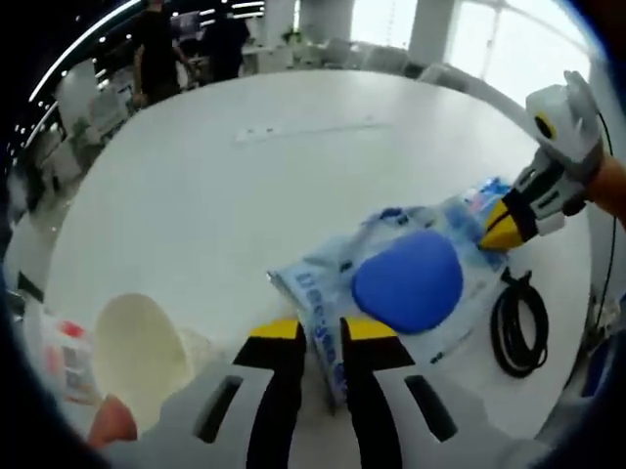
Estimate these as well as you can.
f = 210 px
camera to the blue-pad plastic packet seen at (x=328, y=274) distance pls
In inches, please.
Close to 5.9 in.

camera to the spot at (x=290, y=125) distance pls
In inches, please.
Close to 12.5 in.

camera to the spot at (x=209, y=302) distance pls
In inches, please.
Close to 5.5 in.

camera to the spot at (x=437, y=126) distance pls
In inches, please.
Close to 15.2 in.

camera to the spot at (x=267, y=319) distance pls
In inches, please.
Close to 5.4 in.

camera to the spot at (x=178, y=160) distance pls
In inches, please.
Close to 10.0 in.

